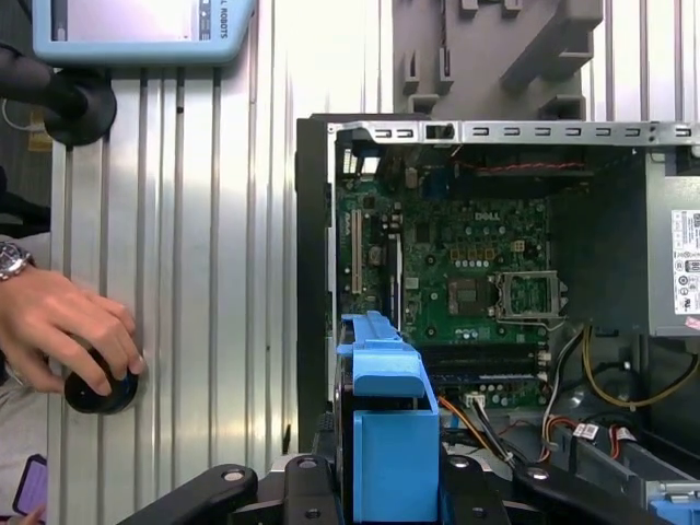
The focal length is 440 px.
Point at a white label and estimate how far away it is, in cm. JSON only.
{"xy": [684, 219], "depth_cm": 31.9}
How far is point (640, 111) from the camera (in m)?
0.485
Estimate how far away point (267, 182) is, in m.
0.474
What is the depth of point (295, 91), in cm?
47.8
